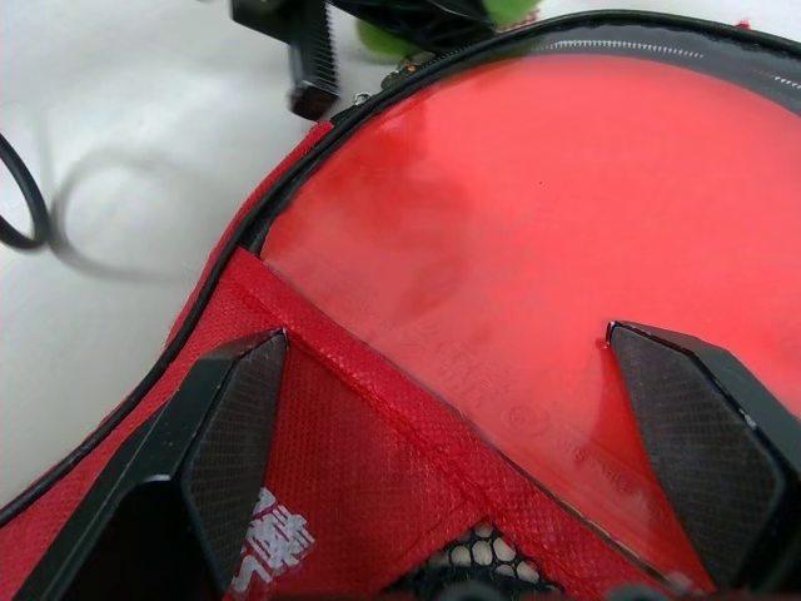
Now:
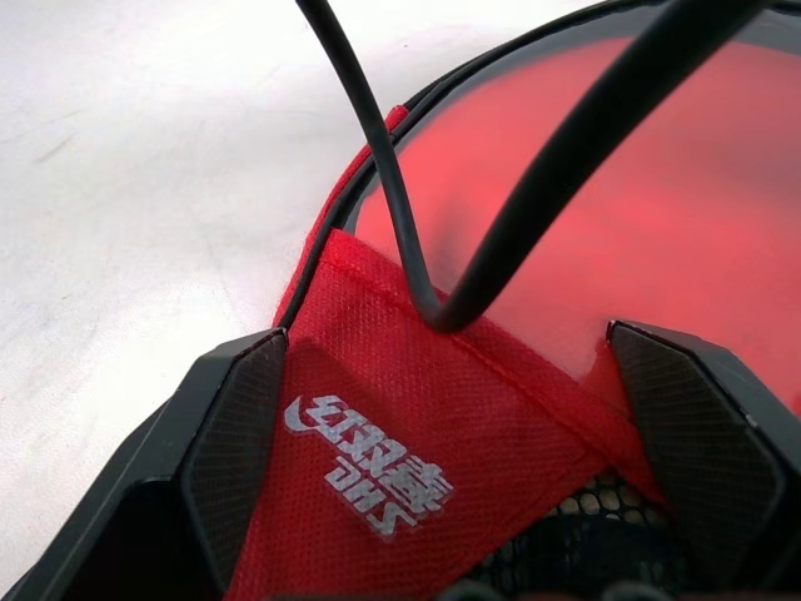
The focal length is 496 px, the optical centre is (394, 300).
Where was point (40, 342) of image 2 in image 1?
out of view
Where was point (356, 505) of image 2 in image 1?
hidden
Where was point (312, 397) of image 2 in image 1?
hidden
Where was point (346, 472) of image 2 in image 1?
hidden
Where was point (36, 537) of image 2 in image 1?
out of view
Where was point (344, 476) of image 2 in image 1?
hidden
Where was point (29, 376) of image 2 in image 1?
out of view
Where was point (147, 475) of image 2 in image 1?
on the gripper
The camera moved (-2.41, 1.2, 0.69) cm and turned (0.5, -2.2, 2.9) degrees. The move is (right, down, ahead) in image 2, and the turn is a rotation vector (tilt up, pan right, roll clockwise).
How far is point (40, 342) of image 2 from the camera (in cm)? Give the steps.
Same point in image 1: out of view, so can't triangulate
Depth ≈ 14.1 cm
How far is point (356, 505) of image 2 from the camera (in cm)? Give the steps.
Same point in image 1: hidden, so can't triangulate
Depth ≈ 8.5 cm
